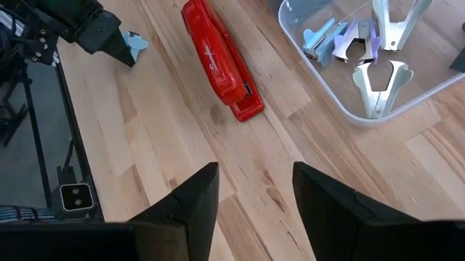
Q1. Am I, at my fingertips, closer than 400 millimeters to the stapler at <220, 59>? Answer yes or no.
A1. Yes

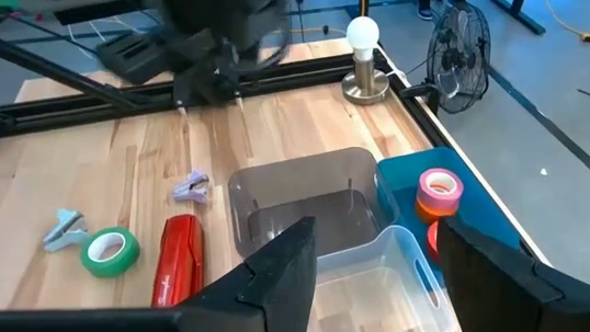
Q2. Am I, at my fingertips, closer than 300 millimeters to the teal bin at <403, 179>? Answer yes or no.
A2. No

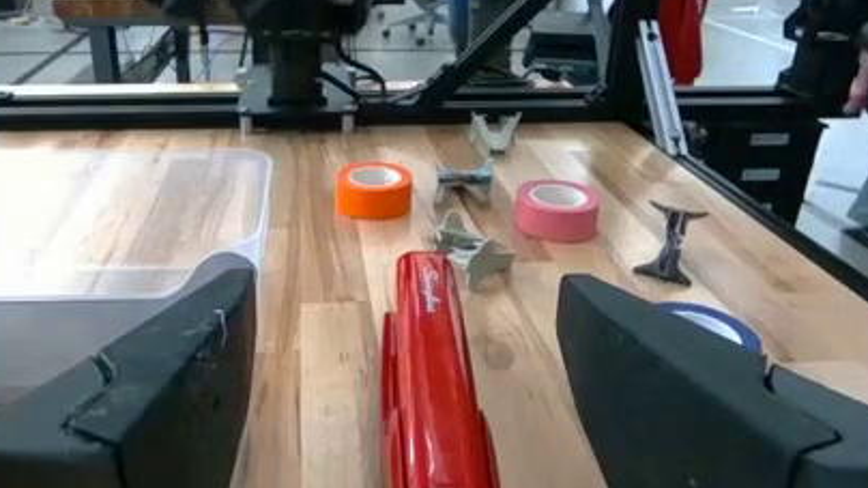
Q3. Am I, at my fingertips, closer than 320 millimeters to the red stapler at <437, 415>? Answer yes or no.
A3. Yes

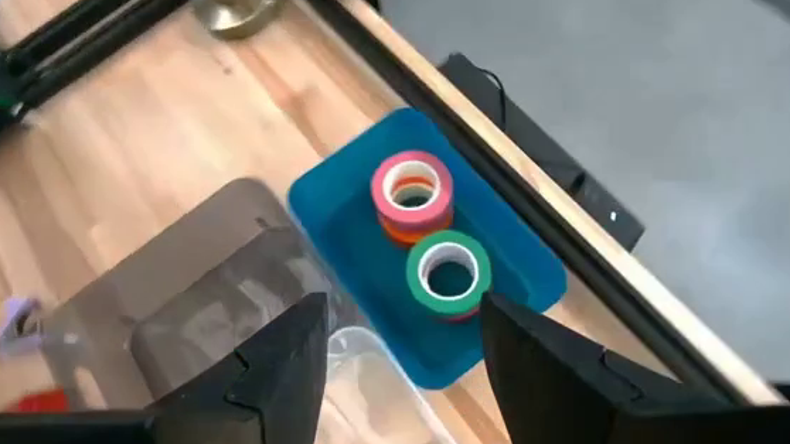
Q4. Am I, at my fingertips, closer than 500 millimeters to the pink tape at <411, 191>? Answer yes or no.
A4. Yes

